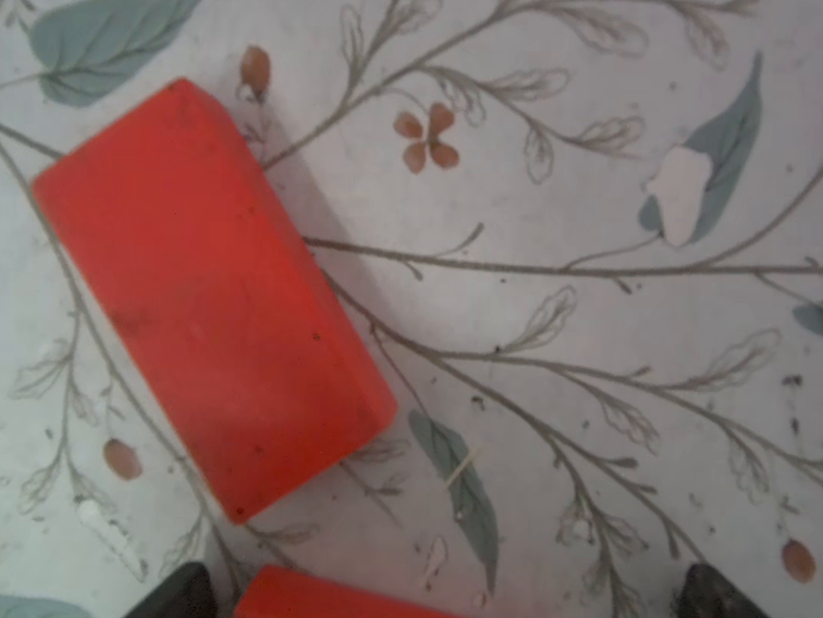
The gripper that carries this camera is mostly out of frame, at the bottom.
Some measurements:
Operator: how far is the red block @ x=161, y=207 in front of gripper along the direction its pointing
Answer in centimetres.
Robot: 1.5 cm more.
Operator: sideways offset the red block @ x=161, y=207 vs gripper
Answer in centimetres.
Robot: It comes to 4.5 cm left.
